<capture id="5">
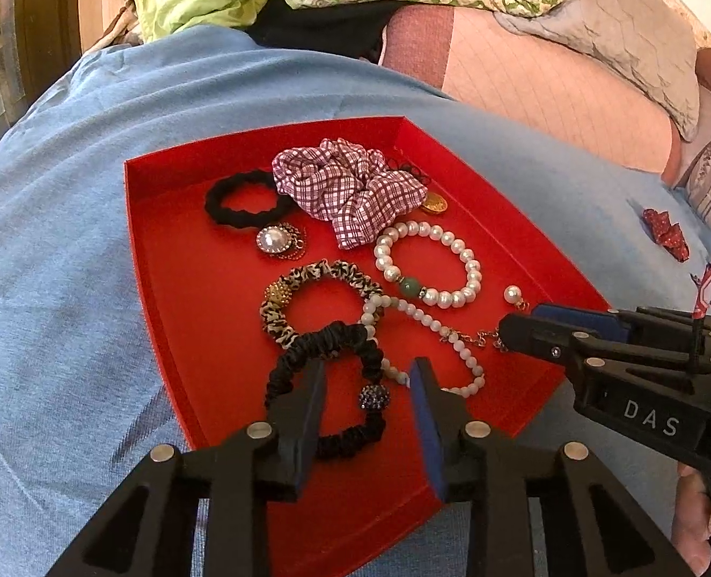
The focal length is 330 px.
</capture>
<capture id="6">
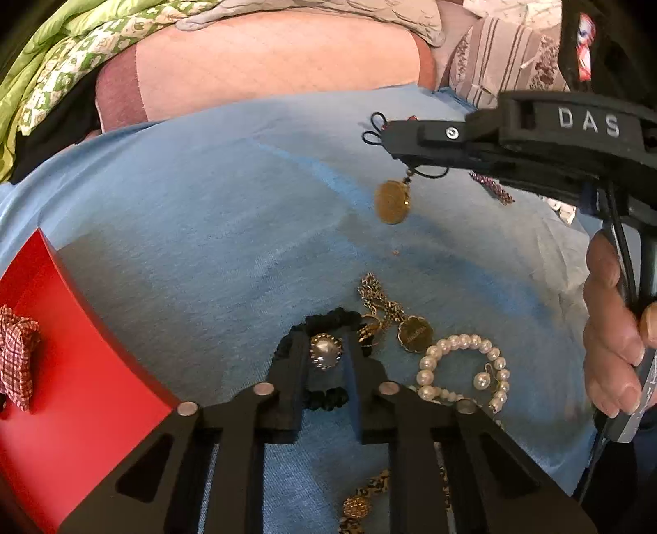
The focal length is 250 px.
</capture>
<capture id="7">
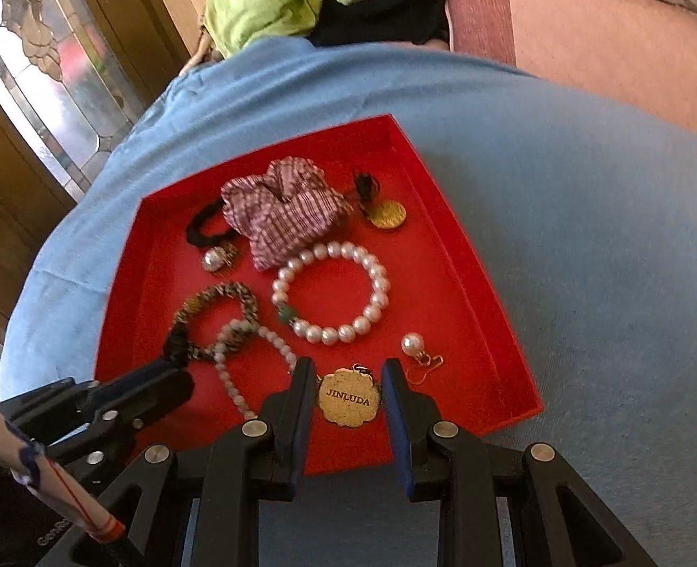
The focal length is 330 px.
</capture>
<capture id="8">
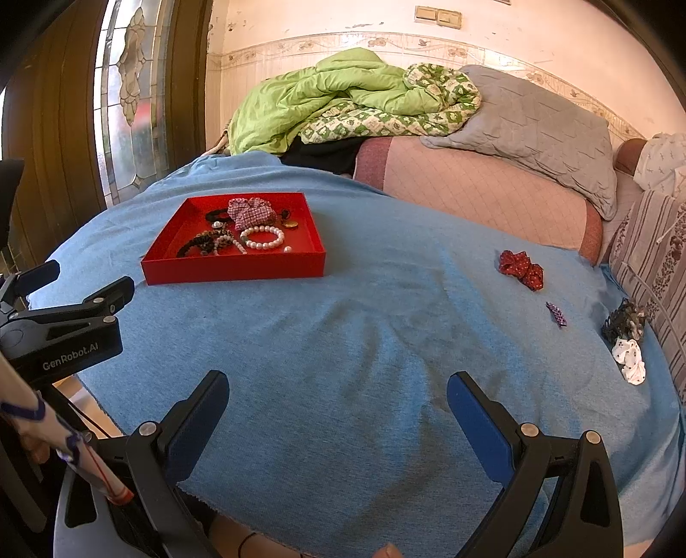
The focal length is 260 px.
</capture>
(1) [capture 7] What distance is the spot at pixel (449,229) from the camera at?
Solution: 178 millimeters
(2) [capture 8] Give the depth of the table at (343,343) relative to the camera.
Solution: 244 millimeters
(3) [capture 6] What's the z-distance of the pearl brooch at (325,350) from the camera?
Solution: 127 millimeters
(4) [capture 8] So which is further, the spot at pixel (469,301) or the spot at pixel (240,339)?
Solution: The spot at pixel (469,301)
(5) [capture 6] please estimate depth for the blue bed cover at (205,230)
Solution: 172 millimeters
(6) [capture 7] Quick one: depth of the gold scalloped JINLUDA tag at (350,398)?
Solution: 112 millimeters
